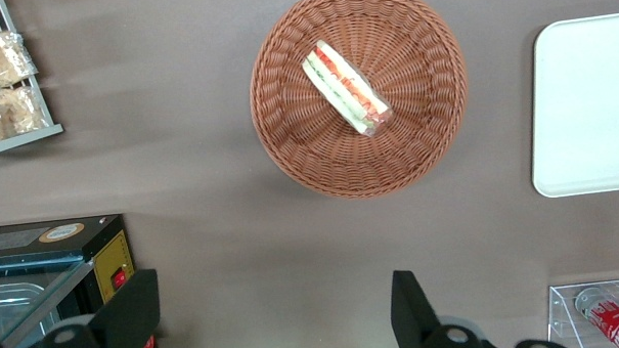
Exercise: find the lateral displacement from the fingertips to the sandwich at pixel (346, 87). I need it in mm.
62mm right
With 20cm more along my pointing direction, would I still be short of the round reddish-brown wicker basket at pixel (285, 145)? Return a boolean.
True
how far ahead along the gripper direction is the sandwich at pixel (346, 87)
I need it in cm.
About 35.0cm
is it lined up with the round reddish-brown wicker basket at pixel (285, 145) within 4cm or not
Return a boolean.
True
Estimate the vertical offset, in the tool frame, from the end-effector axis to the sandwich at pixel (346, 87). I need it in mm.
73mm up
